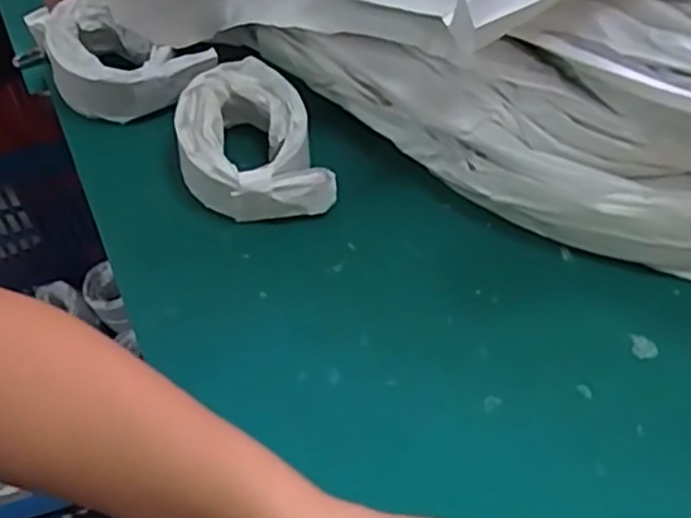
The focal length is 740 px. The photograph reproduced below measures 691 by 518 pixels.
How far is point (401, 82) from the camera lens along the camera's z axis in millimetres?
499

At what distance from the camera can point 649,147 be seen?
0.44m

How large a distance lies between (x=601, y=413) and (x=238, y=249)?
0.24 metres

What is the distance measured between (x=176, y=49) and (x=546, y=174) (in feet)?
0.91

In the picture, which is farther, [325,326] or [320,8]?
[320,8]

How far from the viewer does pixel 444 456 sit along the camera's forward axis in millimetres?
419

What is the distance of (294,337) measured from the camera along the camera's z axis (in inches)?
17.90

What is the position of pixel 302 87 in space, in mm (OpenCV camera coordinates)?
(-34, -133, 569)

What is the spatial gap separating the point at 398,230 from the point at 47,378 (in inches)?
10.38

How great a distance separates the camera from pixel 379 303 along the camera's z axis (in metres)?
0.47

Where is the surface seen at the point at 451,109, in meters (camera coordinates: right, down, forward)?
(0.065, -0.094, 0.468)

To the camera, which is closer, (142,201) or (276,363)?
(276,363)

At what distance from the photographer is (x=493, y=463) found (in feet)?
1.38

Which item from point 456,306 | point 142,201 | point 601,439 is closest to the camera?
point 601,439

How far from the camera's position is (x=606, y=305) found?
480mm

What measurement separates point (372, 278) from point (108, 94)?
236 mm

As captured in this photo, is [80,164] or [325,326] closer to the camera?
[325,326]

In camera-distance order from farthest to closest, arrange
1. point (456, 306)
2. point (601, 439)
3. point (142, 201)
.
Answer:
point (142, 201) → point (456, 306) → point (601, 439)

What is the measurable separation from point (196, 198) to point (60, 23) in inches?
6.81

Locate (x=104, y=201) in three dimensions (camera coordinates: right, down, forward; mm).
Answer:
(-182, -43, 542)

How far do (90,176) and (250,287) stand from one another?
18.2 cm

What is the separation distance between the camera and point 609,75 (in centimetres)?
43.2

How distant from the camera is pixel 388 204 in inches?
20.27
